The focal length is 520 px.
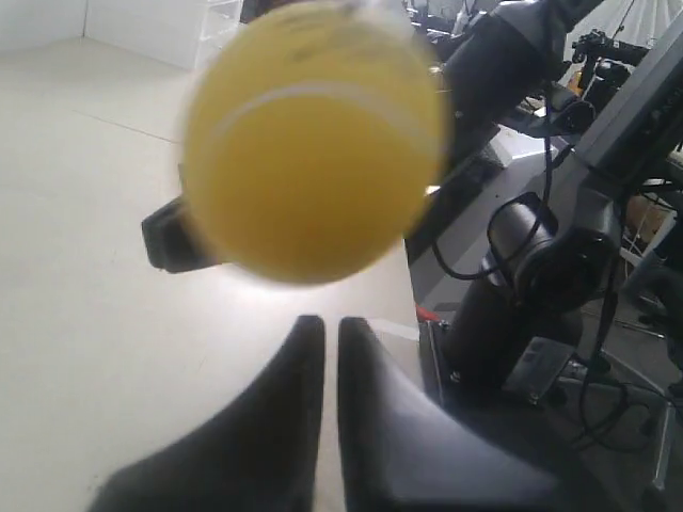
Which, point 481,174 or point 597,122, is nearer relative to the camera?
point 597,122

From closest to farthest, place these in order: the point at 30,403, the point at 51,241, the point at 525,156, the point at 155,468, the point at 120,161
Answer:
the point at 155,468, the point at 30,403, the point at 51,241, the point at 120,161, the point at 525,156

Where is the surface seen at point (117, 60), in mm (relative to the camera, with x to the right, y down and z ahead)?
(-420, -326, 1004)

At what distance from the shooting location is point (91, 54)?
3.246ft

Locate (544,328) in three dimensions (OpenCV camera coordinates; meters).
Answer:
(0.163, 0.076, 0.419)

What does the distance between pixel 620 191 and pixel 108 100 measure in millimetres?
715

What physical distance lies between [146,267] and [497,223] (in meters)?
0.313

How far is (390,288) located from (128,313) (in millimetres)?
267

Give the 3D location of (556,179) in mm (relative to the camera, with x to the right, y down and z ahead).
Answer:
(175, -42, 425)

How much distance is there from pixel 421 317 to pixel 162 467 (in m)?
0.496

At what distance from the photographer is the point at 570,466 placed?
40.4 cm

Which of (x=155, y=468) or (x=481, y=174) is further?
(x=481, y=174)

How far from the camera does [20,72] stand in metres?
0.810

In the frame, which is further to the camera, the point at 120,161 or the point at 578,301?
the point at 120,161

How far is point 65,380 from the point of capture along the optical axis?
0.351 metres

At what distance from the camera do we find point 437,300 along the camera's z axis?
4.171 feet

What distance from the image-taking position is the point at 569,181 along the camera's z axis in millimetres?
414

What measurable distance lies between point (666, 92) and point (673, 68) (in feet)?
0.055

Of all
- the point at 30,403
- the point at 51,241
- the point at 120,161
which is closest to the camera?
the point at 30,403

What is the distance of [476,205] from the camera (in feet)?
4.306

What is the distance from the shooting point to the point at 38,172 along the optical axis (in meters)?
0.570

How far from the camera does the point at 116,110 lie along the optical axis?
2.568 feet

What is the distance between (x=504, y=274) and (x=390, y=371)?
0.348m
